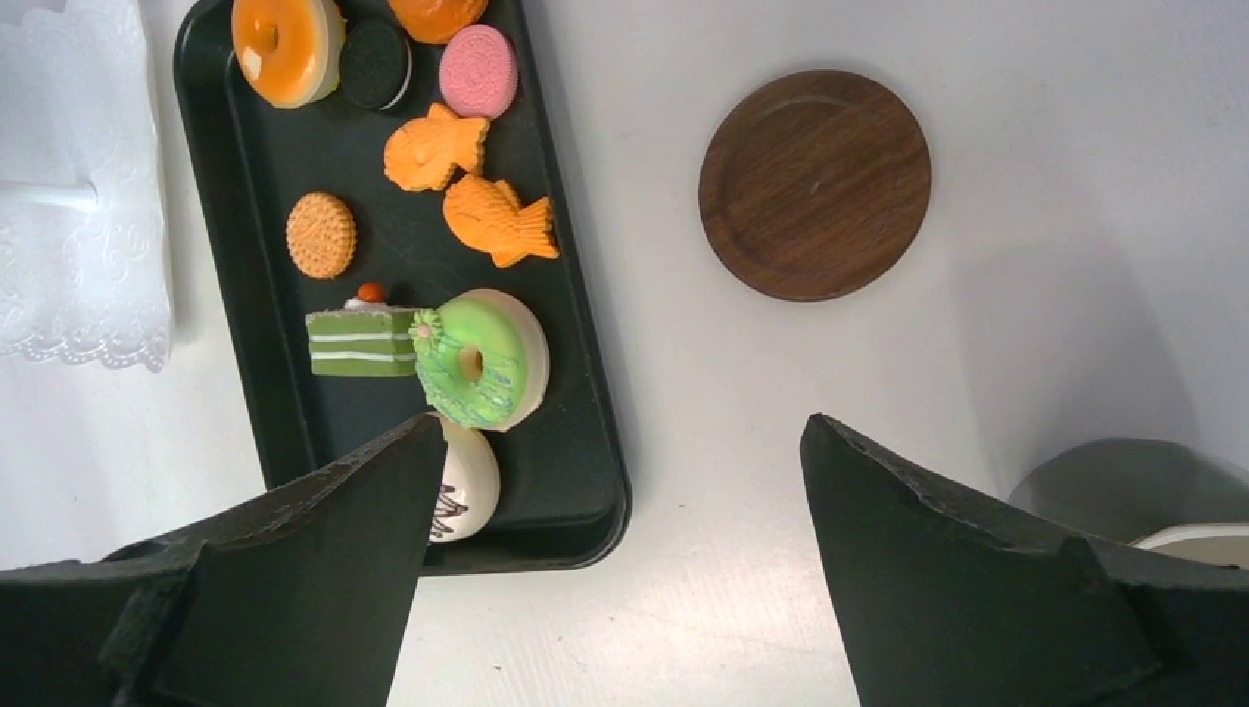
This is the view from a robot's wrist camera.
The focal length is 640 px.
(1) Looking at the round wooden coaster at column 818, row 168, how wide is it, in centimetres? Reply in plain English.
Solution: A grasp on the round wooden coaster at column 818, row 168 requires a jaw opening of about 8.8 centimetres.
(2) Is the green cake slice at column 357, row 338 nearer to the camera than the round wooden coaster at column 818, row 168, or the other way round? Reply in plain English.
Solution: Between the round wooden coaster at column 818, row 168 and the green cake slice at column 357, row 338, the one closer to the camera is the round wooden coaster.
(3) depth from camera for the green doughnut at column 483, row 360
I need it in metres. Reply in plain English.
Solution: The green doughnut at column 483, row 360 sits 0.294 metres from the camera.
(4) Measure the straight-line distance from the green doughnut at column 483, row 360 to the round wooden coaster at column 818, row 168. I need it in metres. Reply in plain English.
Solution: The green doughnut at column 483, row 360 and the round wooden coaster at column 818, row 168 are 0.166 metres apart.
